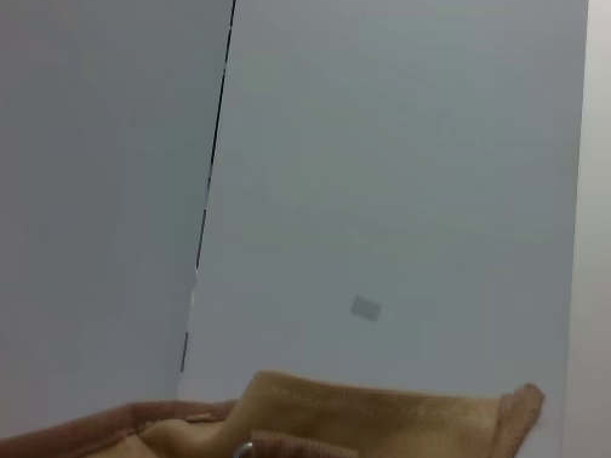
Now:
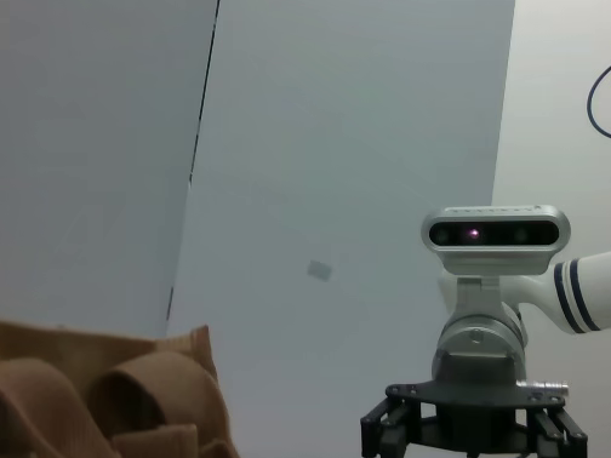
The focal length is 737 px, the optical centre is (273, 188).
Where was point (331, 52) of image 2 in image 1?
[370, 49]
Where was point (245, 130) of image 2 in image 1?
[270, 143]
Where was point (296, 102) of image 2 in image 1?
[330, 108]
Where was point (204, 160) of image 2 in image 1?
[221, 180]
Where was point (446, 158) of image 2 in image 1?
[516, 170]
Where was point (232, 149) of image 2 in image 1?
[254, 166]
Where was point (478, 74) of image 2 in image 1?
[550, 69]
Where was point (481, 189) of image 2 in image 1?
[562, 206]
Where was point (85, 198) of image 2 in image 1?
[81, 224]
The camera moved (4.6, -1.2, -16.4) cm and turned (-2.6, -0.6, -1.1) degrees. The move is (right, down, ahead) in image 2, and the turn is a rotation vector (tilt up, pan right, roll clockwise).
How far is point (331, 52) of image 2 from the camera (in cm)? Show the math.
Same point in image 1: (370, 49)
Lens distortion: small
Corrected for the turn = (370, 49) rotated by (2.6, 0.6, 1.1) degrees = (382, 16)
Parallax in x = 382 - 331 = 51 px
Pixels from centre = 382 - 273 = 109 px
Depth = (focal length × move right - pixels from centre × move ahead) / parallax = (737 × 4.6 - 109 × (-16.4)) / 51 = (3390.2 - (-1787.6)) / 51 = 5177.8 / 51 = 101.5 cm
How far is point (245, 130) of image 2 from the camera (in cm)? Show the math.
Same point in image 1: (270, 143)
Lens distortion: small
Corrected for the turn = (270, 143) rotated by (2.6, 0.6, 1.1) degrees = (279, 109)
Parallax in x = 279 - 245 = 34 px
Pixels from centre = 279 - 273 = 6 px
Depth = (focal length × move right - pixels from centre × move ahead) / parallax = (737 × 4.6 - 6 × (-16.4)) / 34 = (3390.2 - (-98.4)) / 34 = 3488.6 / 34 = 102.6 cm
